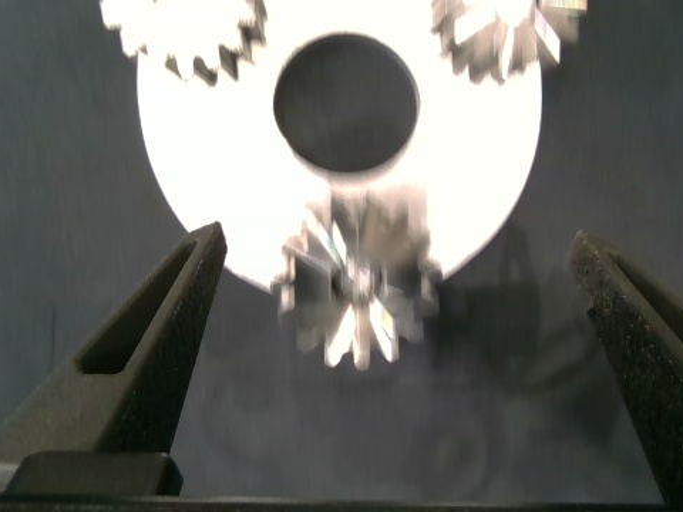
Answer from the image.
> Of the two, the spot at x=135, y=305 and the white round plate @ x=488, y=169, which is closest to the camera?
The closer one is the spot at x=135, y=305.
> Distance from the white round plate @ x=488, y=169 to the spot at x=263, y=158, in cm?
About 7.9cm, straight-line.
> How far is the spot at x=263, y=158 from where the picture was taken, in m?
It's roughly 0.158m from the lens.
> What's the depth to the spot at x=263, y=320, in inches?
6.9in from the camera.
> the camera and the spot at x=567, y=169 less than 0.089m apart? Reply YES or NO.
NO
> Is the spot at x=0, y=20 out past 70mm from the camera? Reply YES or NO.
YES
